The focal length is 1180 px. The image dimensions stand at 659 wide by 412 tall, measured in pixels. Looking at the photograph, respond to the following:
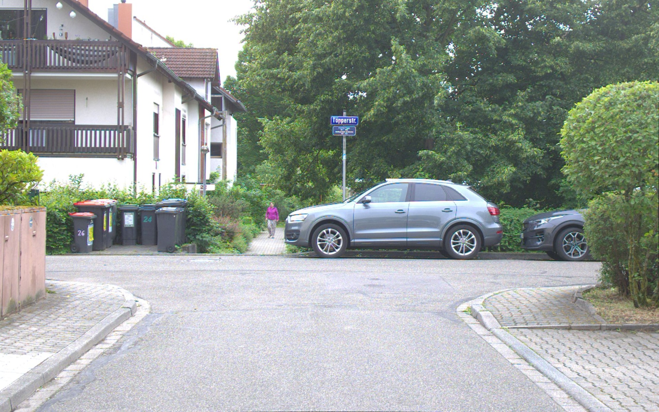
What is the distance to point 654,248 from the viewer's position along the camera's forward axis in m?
12.4

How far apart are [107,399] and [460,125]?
21558 mm

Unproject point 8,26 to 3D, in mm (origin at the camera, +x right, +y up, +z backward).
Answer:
(-11364, 6200, -41879)

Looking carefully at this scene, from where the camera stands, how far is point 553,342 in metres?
11.6

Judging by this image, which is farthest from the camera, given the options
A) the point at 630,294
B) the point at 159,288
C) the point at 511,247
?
the point at 511,247

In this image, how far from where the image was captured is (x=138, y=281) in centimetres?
1830

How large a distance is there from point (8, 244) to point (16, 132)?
124cm

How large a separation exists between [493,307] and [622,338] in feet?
7.39

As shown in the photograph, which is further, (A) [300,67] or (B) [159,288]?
(A) [300,67]

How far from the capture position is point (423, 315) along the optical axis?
1367 cm

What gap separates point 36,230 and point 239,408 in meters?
5.38

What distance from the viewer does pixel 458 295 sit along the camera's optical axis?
633 inches

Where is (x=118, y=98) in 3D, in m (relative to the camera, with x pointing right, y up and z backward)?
(-7.17, 3.55, -40.42)

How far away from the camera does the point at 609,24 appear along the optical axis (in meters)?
28.5

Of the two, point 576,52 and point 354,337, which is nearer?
point 354,337

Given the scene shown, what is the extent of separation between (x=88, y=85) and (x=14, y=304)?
1161 inches

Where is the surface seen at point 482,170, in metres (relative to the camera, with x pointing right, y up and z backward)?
(3.44, 0.69, -26.06)

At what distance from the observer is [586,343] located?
37.9 ft

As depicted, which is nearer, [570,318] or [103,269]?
[570,318]

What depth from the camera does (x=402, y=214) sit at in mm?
22784

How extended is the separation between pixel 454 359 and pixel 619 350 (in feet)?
5.94

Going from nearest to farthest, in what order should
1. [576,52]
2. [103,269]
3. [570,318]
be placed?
[570,318] → [103,269] → [576,52]

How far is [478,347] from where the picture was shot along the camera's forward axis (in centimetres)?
1100
